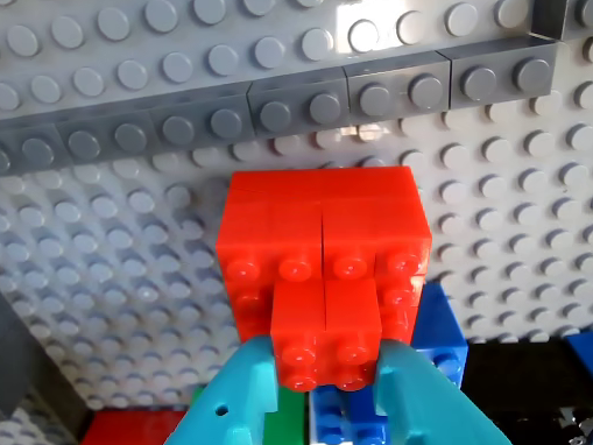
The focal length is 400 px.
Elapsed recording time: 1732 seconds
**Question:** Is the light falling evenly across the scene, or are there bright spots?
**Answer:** The light is uneven, with bright glints on some of the grey studs and plates.

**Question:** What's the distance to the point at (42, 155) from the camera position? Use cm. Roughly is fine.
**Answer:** 7

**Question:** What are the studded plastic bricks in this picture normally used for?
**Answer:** They are normally clicked together to build toy models and structures.

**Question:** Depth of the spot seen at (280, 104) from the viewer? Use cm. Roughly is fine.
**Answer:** 6

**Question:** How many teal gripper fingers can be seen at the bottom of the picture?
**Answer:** Two fingers

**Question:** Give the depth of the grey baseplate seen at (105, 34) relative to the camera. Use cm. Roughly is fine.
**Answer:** 7

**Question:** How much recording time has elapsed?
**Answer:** 1732 seconds

